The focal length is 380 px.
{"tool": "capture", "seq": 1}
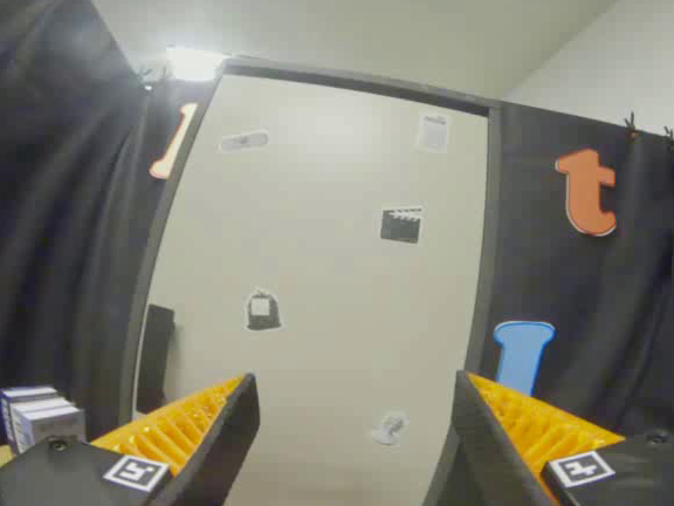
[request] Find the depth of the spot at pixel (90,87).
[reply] 77.1 cm
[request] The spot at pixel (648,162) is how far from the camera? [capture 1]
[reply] 79.7 cm
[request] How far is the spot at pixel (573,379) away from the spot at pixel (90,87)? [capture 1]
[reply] 150.9 cm
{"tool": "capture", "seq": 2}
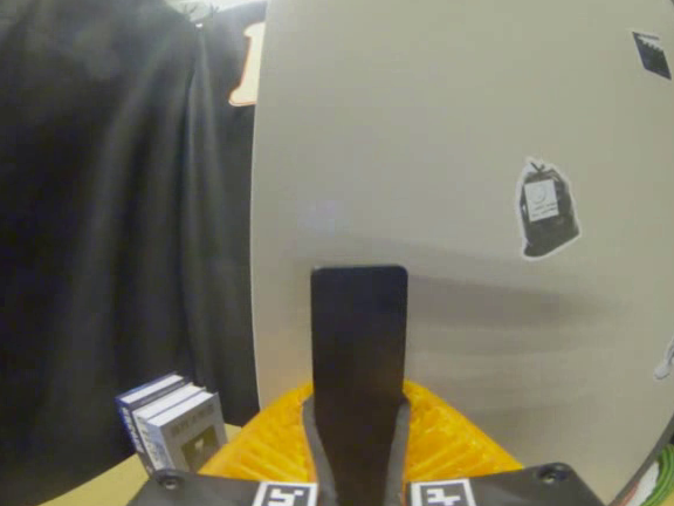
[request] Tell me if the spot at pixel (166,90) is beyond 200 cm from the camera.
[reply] No
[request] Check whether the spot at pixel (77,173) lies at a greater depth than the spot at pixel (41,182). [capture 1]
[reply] Yes
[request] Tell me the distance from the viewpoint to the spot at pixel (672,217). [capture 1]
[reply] 75.2 cm
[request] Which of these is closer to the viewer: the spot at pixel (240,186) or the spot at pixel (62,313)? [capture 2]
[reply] The spot at pixel (62,313)
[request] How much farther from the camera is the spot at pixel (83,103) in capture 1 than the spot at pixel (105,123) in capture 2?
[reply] 10.7 cm
